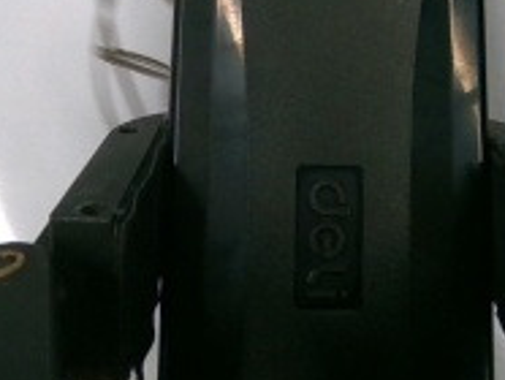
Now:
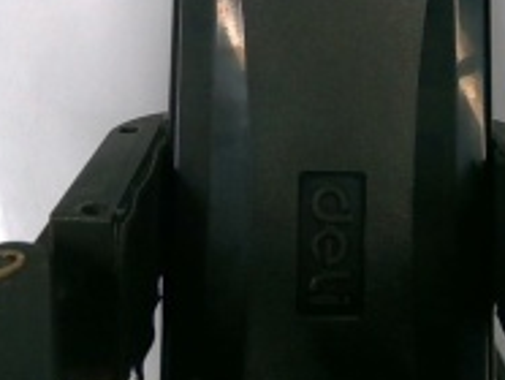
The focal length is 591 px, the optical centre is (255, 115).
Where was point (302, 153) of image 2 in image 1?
moved
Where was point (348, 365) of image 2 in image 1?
moved
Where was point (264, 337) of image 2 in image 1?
moved
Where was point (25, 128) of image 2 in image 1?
[81, 11]
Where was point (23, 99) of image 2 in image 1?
out of view
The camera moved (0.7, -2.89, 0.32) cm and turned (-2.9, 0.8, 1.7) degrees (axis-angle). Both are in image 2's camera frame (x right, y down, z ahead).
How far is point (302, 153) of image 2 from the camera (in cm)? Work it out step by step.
Match in image 1: it moved, so can't triangulate
Estimated depth: about 7.8 cm
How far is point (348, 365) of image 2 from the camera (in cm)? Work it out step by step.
Match in image 1: it moved, so can't triangulate
Estimated depth: about 7.5 cm
